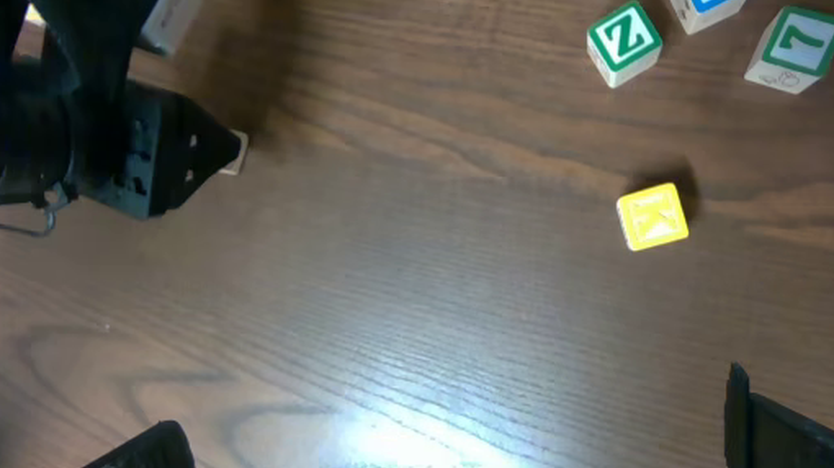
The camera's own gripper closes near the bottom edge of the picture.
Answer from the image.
range to the block at 803,33 from gripper tips:
28.5 cm.
sensor-to-yellow cube distance:
28.5 cm.
the yellow cube horizontal offset from tool tip:
Right: 11.0 cm.
